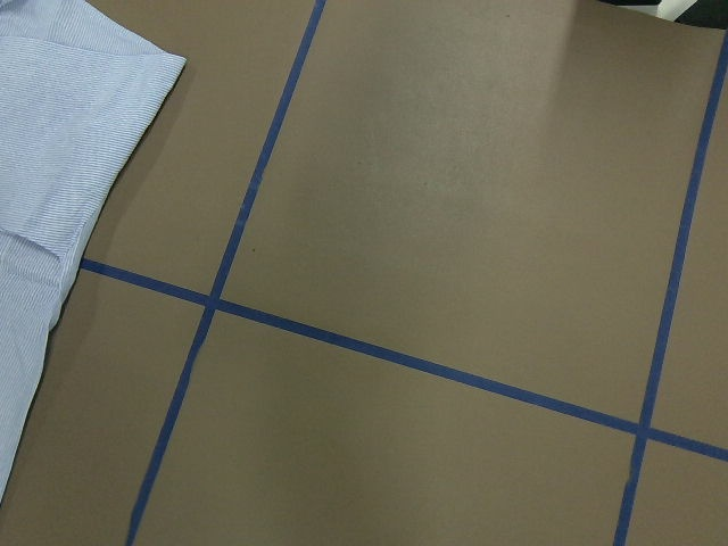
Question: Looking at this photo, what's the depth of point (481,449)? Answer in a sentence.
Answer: Looking through the camera, point (481,449) is about 45.9 cm away.

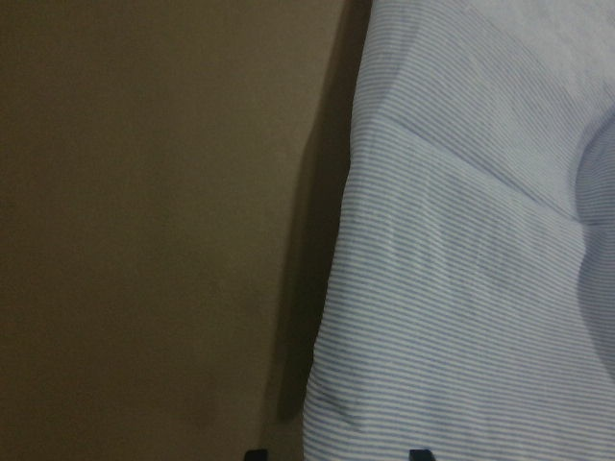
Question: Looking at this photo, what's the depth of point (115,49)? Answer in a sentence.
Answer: Looking through the camera, point (115,49) is about 16.3 cm away.

